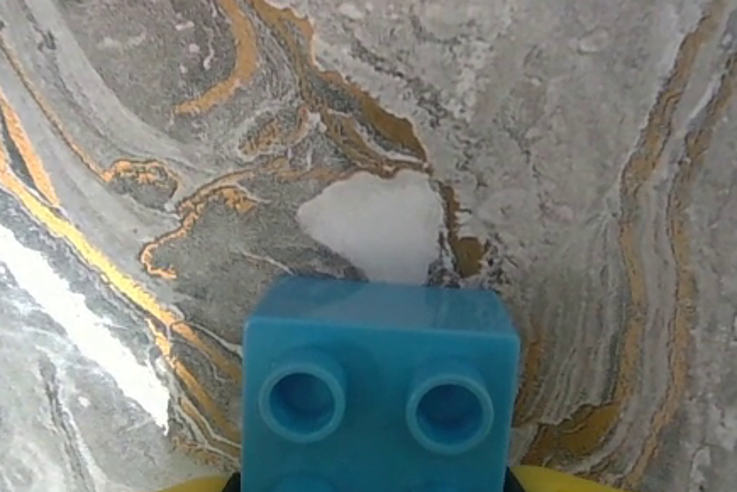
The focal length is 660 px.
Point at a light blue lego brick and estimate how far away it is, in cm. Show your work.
Position in the image: (382, 385)
Opposite edges: (243, 466), (504, 472)
Span in pixels = √((504 - 243)² + (472 - 466)²) = 261 px
Actual span ≈ 3.0 cm
Depth = focal length · actual span / span in pixels = 660 · 3.0 / 261 = 7.6 cm
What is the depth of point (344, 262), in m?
0.09
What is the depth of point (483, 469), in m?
0.07
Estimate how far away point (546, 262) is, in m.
0.09
